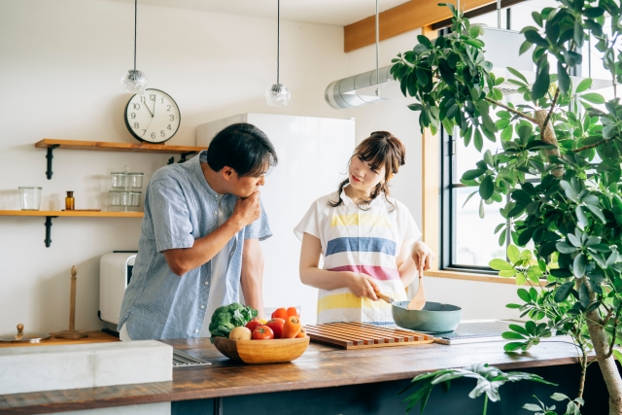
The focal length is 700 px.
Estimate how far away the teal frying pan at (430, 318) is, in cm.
228.9
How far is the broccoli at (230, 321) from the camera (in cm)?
183.4
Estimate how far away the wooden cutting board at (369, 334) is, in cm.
215.4
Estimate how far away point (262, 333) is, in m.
1.767
